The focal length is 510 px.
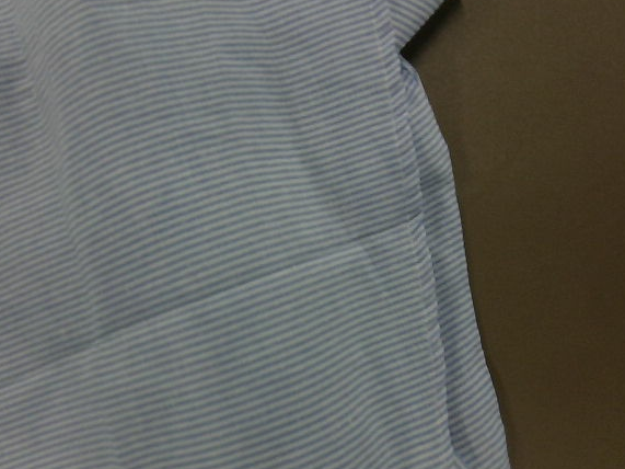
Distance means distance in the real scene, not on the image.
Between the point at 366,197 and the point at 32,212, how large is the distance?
117mm

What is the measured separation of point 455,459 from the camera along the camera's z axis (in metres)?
0.177

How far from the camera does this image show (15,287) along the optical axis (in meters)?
0.179

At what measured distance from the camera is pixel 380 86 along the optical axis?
17.6 centimetres

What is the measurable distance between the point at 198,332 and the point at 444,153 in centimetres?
10.5

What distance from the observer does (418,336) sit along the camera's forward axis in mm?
175

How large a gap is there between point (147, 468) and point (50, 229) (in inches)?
3.41

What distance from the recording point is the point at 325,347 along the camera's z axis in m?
0.166

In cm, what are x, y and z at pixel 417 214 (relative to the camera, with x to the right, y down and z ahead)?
(3.7, -0.7, 17.7)

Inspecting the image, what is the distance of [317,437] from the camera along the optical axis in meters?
0.161

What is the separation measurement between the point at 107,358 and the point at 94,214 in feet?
0.160

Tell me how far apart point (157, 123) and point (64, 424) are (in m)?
0.107

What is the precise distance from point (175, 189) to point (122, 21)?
0.201 ft

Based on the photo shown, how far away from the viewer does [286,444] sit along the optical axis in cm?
16.0

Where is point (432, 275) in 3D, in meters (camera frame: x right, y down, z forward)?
(0.042, 0.014, 0.177)

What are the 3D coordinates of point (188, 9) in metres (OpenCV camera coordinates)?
(-0.043, -0.079, 0.177)

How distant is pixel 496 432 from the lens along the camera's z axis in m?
0.178

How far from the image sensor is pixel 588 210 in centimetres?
18.3
